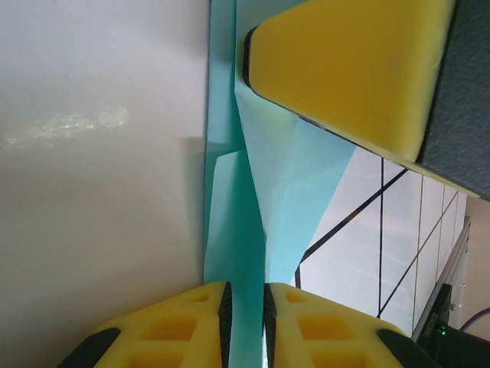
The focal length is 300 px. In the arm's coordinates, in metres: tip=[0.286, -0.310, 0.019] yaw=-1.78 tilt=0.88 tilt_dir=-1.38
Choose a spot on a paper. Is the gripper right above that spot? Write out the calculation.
Paper: pixel (283, 192)
Spot straight below the gripper: (234, 290)
Offset right in the image ~ 0.029 m
Offset up in the image ~ 0.029 m
Image right, in the arm's axes = (cos(yaw), sin(yaw)) = (cos(-1.78), sin(-1.78)) = (-0.208, -0.978)
Image up, in the arm's axes = (-sin(yaw), cos(yaw)) = (0.978, -0.208)
Move = offset right * image right + offset up * image up = 0.029 * (-0.208, -0.978) + 0.029 * (0.978, -0.208) = (0.022, -0.034) m
New position = tip + move = (0.286, -0.310) + (0.022, -0.034) = (0.308, -0.344) m
Distance to move = sqrt(0.022**2 + (-0.034)**2) = 0.040 m
Lined up (within 0.02 m)? 0.040 >= 0.02, so no
